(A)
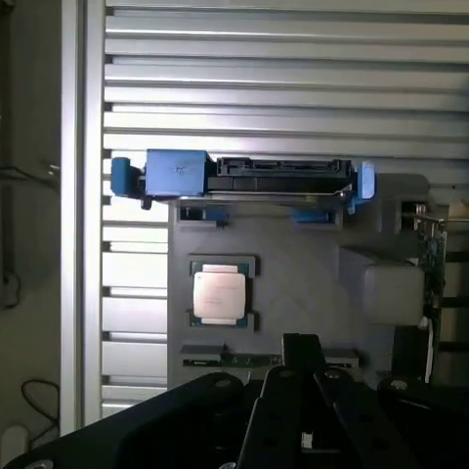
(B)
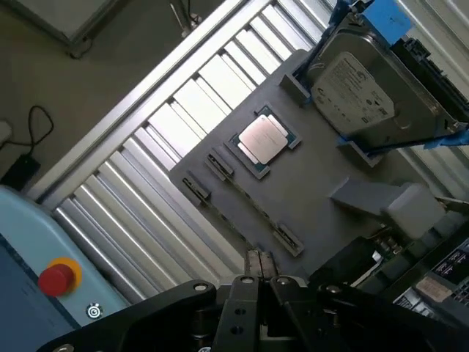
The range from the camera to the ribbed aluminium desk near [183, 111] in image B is 333 millimetres.
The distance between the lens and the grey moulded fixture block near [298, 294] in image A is 325 millimetres.
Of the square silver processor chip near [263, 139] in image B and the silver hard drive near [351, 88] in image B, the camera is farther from the square silver processor chip.
